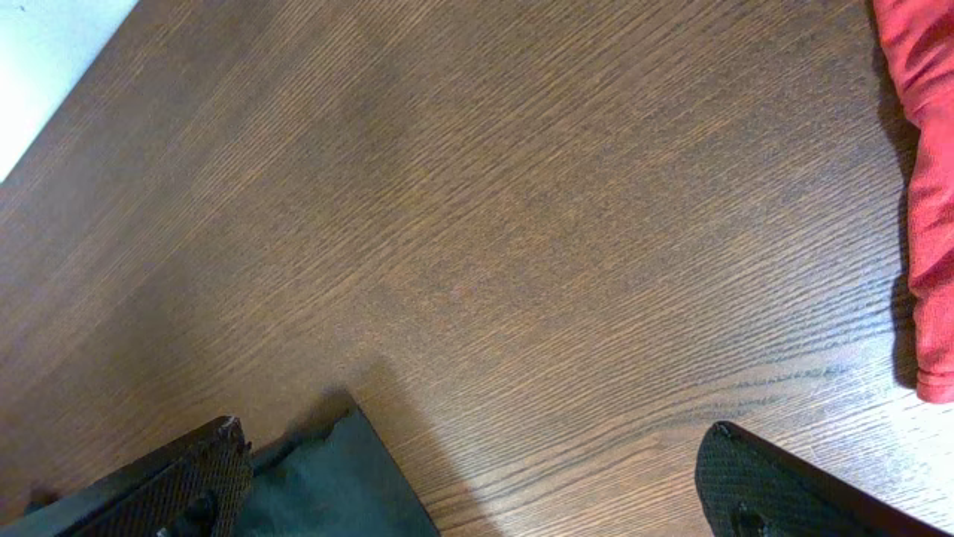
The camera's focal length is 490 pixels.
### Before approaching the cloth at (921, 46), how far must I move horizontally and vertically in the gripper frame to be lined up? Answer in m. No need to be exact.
0.18 m to the right / 0.07 m up

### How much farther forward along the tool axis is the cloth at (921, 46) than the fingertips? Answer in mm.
148 mm

